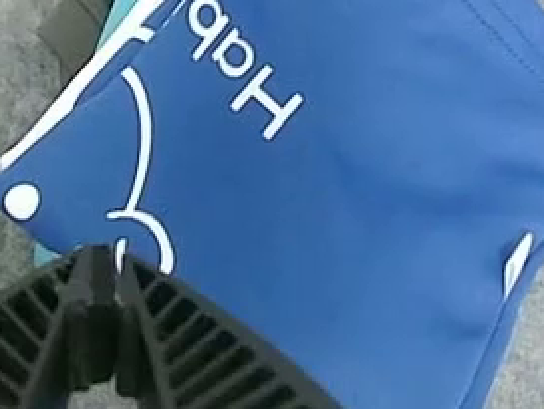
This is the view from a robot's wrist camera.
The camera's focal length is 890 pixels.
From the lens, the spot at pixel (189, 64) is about two hundred seventy-four millimetres away.
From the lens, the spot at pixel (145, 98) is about two hundred sixty-eight millimetres away.
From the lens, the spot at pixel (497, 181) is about two hundred ninety-six millimetres away.
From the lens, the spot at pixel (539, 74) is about three hundred five millimetres away.
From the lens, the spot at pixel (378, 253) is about two hundred eighty millimetres away.
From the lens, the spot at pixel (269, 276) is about two hundred seventy-one millimetres away.
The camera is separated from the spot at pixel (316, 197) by two hundred eighty-two millimetres.
